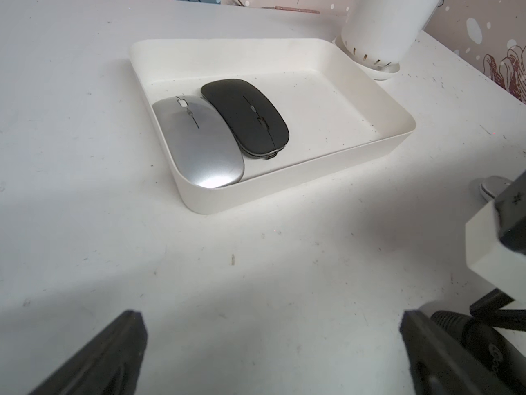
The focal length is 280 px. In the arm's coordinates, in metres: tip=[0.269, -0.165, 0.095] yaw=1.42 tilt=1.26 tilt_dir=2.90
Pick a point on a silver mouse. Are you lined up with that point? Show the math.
Silver mouse: pixel (198, 136)
Where the gripper would land if lowered vertically: (235, 375)
Gap right in the image: about -0.050 m
Gap up in the image: about 0.148 m
Image right, in the arm's axes = (cos(yaw), sin(yaw)) = (cos(1.42), sin(1.42)) = (0.150, 0.989)
Image up, in the arm's axes = (-sin(yaw), cos(yaw)) = (-0.989, 0.150)
Move = gap right * image right + gap up * image up = -0.050 * (0.150, 0.989) + 0.148 * (-0.989, 0.150) = (-0.154, -0.027) m
Goal = tip + move = (0.269, -0.165) + (-0.154, -0.027) = (0.115, -0.192) m
Distance to move = sqrt((-0.154)^2 + (-0.027)^2) = 0.156 m
Lined up (within 0.02 m)? 0.156 >= 0.02, so no
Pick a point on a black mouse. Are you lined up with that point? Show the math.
Black mouse: pixel (247, 111)
Where the gripper would land if lowered vertically: (235, 375)
Gap right in the image: about -0.011 m (measured in the arm's xy plane; from this camera angle, the point appears right of the landing spot)
Gap up in the image: about 0.199 m
Image right, in the arm's axes = (cos(yaw), sin(yaw)) = (cos(1.42), sin(1.42)) = (0.150, 0.989)
Image up, in the arm's axes = (-sin(yaw), cos(yaw)) = (-0.989, 0.150)
Move = gap right * image right + gap up * image up = -0.011 * (0.150, 0.989) + 0.199 * (-0.989, 0.150) = (-0.198, 0.019) m
Goal = tip + move = (0.269, -0.165) + (-0.198, 0.019) = (0.071, -0.146) m
Distance to move = sqrt((-0.198)^2 + 0.019^2) = 0.199 m
Lined up (within 0.02 m)? 0.199 >= 0.02, so no
